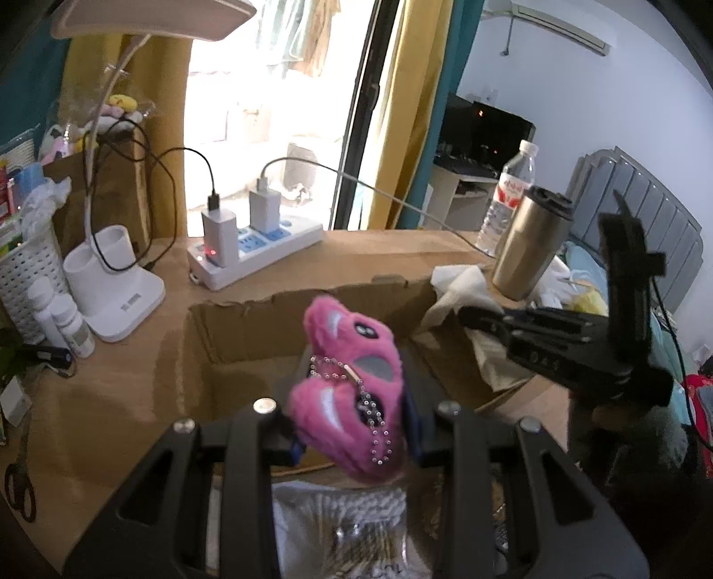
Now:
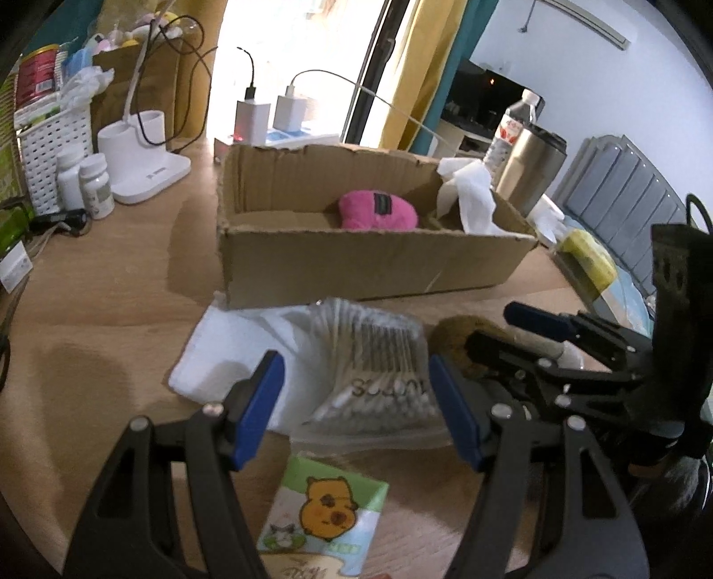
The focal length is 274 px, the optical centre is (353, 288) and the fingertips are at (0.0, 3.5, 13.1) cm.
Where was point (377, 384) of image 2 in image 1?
[356, 572]
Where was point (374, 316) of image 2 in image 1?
[355, 512]
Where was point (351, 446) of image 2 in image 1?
out of view
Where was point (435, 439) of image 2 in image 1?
out of view
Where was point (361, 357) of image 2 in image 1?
[341, 552]
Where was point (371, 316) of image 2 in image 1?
[352, 511]
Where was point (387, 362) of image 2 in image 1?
[365, 553]
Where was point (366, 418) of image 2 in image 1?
out of view
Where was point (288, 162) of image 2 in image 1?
[256, 314]
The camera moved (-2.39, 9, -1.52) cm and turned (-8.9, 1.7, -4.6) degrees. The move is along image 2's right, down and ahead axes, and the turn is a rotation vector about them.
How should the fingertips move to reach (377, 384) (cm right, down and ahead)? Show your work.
Match in image 1: (356, 572)
Lens distortion: too large to triangulate
Depth ≈ 12.1 cm
Right of the camera ≈ 1.1 cm
Down from the camera ≈ 4.5 cm
Offset = (right, down, depth) - fingertips = (1.1, 4.5, 12.1) - (0.0, 3.5, 13.1) = (1.1, 1.0, -1.0) cm
Between the fingers? yes
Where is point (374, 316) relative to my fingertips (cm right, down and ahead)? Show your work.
Match in image 1: (355, 512)
Lens distortion: too large to triangulate
Depth ≈ 14.8 cm
Right of the camera = (x - centre x) · depth / focal length = (374 - 353) · 14.8 / 274 = 1.1 cm
Down from the camera = (y - centre y) · depth / focal length = (316 - 288) · 14.8 / 274 = 1.5 cm
Offset = (right, down, depth) - fingertips = (1.1, 1.5, 14.8) - (0.0, 3.5, 13.1) = (1.1, -2.0, 1.7) cm
Between the fingers? no
